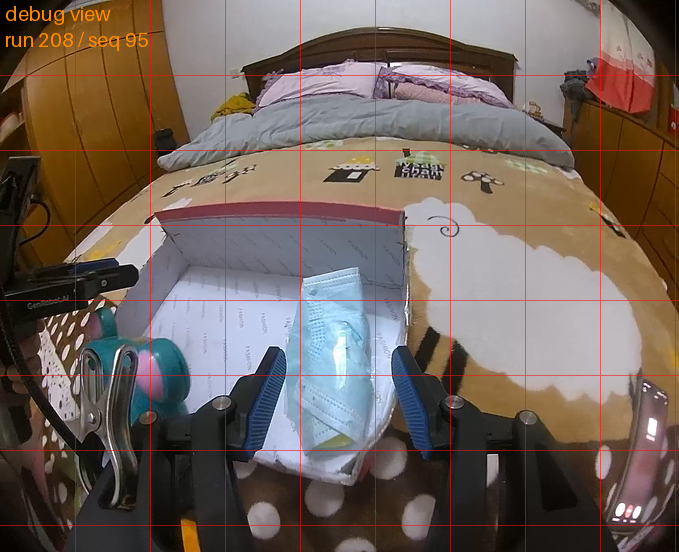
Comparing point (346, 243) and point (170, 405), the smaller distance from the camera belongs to point (170, 405).
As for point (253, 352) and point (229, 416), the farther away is point (253, 352).
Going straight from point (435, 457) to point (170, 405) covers 0.13 metres.
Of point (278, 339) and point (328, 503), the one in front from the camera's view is point (328, 503).
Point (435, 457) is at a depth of 0.06 metres.
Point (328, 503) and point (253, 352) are 0.14 metres apart.
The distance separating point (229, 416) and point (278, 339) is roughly 0.15 metres.
